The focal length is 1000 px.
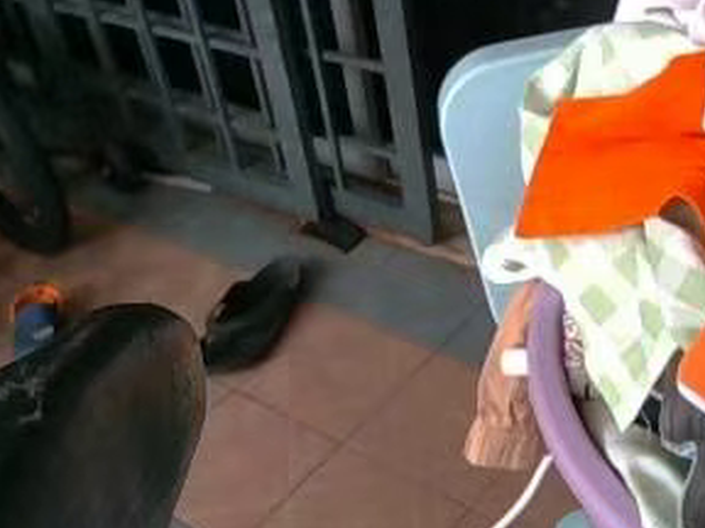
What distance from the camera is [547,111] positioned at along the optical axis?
0.404m

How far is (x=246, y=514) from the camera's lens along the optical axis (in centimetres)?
109.6

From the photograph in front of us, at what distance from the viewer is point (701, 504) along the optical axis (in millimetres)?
295

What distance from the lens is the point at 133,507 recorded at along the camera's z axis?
86 millimetres

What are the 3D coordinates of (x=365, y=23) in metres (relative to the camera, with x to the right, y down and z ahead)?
(0.021, -0.311, 1.299)

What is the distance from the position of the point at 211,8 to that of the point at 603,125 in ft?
3.796

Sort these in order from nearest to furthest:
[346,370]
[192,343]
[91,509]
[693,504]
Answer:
[91,509] < [192,343] < [693,504] < [346,370]

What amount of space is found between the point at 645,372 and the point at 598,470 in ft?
0.156

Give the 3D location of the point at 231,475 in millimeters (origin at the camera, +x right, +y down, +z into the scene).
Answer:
(-135, 241, 1139)

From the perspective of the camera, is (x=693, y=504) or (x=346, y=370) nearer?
(x=693, y=504)

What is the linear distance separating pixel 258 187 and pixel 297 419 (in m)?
0.442

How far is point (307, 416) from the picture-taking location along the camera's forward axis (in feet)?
3.887

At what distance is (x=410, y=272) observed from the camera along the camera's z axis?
1.353 meters

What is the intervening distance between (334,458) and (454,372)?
18.0 cm

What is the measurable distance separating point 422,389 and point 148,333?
1.101 m

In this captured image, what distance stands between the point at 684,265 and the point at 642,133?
56mm

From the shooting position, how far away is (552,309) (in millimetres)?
394

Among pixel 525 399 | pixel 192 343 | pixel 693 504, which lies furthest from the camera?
pixel 525 399

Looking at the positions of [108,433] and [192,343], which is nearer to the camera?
[108,433]

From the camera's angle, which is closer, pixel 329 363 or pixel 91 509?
pixel 91 509

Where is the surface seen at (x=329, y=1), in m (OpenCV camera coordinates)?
(-0.027, -0.341, 1.311)

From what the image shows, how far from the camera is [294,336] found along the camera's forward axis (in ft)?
4.261

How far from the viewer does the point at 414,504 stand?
1.058 meters
